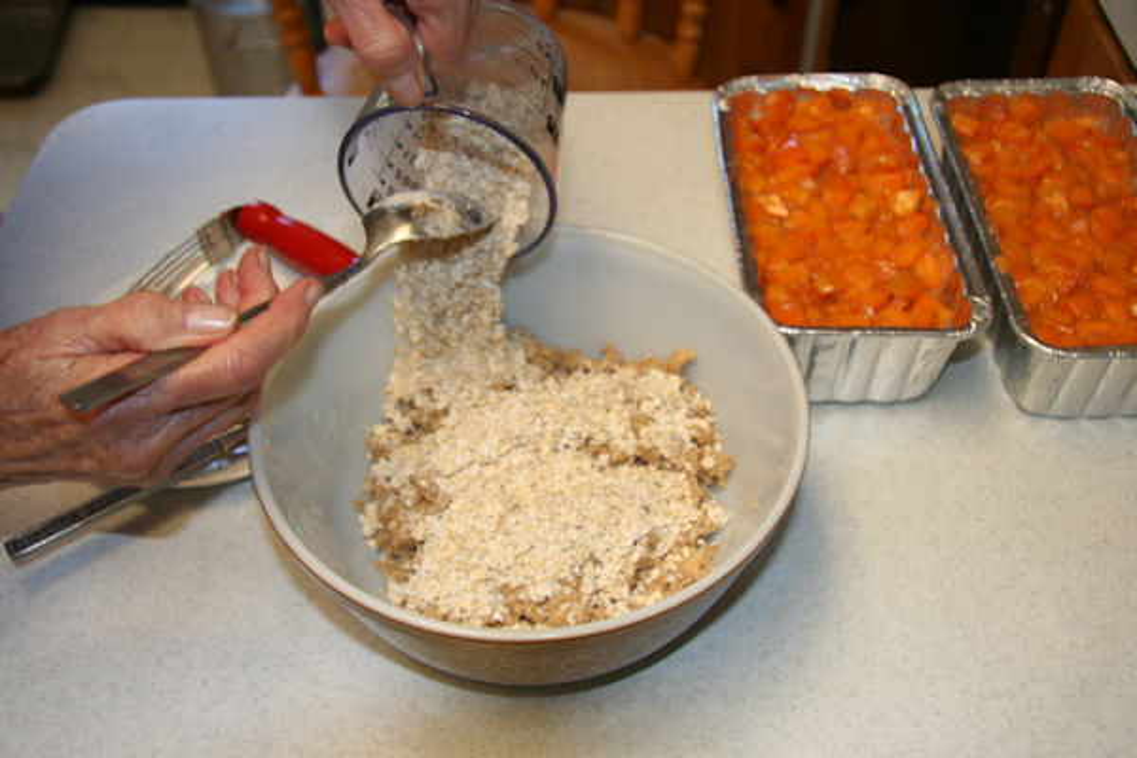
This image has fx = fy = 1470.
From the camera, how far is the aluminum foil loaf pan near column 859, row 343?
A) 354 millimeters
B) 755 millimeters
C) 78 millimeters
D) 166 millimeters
B)

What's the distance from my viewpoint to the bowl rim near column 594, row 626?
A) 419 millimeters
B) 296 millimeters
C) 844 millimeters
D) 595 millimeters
D)

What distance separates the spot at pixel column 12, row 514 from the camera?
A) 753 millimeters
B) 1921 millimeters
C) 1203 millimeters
A)

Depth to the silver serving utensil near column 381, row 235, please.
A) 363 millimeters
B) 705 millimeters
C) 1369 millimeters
B)

